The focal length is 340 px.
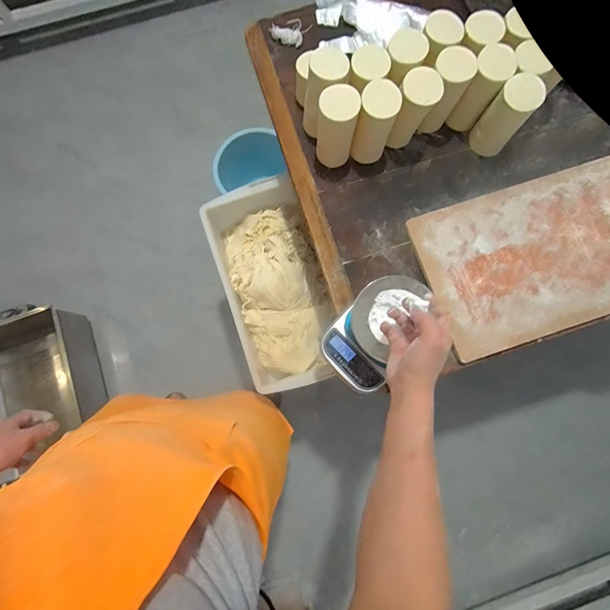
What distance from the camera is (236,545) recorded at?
356mm

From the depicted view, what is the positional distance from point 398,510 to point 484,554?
129.3 centimetres

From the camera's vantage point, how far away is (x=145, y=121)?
1.59m

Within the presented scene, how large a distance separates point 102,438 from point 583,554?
1.70 m

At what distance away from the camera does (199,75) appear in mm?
1614

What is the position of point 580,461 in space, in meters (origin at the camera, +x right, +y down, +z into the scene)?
(1.206, 0.685, 1.476)

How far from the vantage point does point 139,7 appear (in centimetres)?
161.7

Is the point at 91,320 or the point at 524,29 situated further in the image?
the point at 91,320

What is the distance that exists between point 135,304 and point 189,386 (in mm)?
440

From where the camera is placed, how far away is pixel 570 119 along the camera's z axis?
74.3cm

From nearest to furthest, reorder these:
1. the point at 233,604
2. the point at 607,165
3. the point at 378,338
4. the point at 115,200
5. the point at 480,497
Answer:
the point at 233,604, the point at 378,338, the point at 607,165, the point at 480,497, the point at 115,200

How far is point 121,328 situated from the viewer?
1447 mm

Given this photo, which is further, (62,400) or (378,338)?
(62,400)

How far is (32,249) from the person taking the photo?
4.990 ft

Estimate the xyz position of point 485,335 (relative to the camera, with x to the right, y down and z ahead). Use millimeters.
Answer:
(344, 58, 646)

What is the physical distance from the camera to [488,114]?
66.6cm

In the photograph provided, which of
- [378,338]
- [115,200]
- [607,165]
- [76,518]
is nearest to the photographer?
[76,518]

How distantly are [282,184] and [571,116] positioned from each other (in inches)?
26.86

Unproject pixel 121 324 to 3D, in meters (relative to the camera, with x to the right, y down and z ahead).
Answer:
(-0.787, 0.086, 1.451)

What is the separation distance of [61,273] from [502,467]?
2039 mm

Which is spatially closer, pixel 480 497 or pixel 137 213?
pixel 480 497

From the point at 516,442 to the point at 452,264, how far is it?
3.548ft

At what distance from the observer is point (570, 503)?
1410 millimetres
